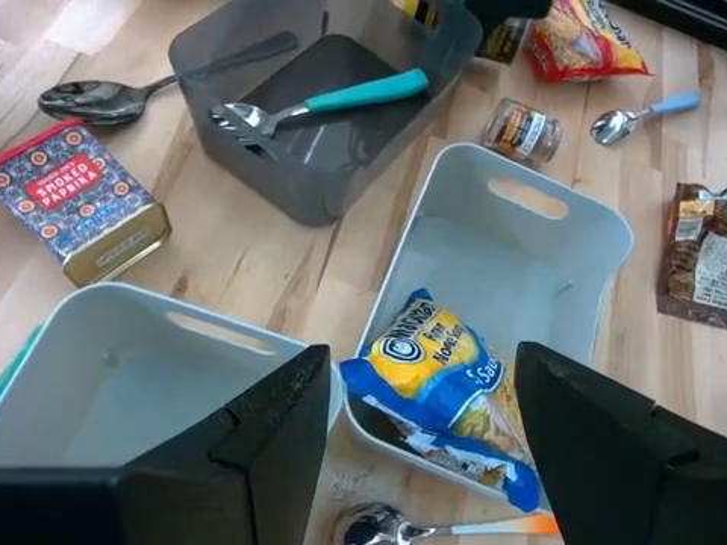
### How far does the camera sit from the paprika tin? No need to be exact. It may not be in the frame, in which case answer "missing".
288 mm

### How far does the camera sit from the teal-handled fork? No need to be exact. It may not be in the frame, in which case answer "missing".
388 mm

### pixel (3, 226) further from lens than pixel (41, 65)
no

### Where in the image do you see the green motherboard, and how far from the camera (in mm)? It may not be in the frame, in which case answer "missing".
missing

